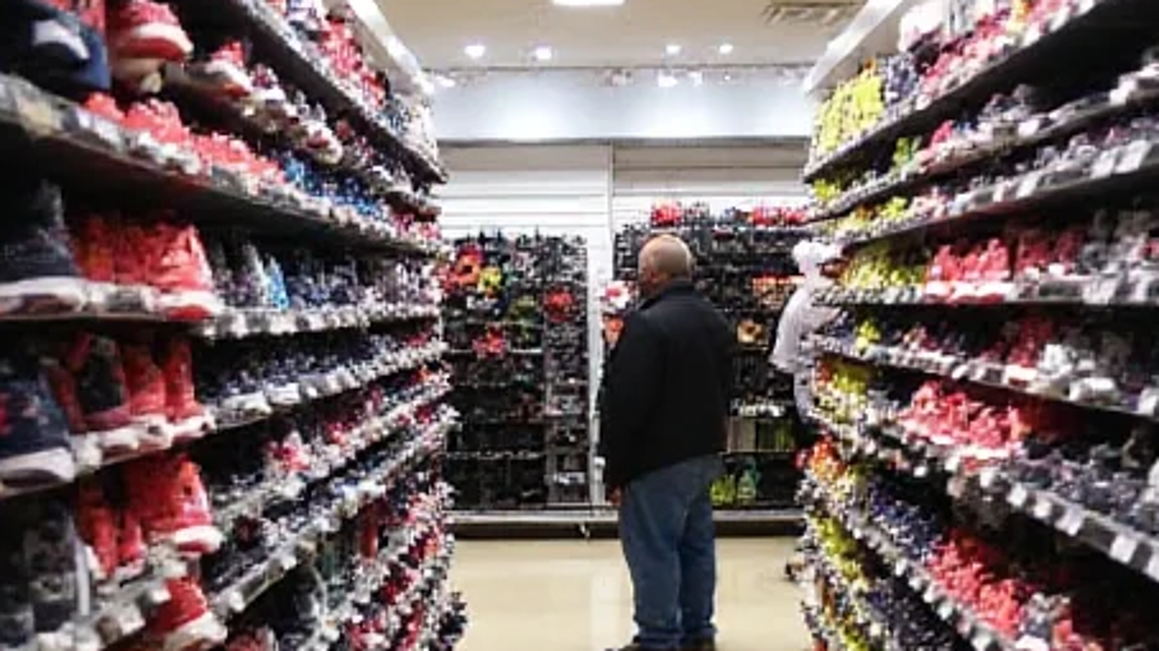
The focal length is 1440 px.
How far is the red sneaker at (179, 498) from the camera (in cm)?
251.8
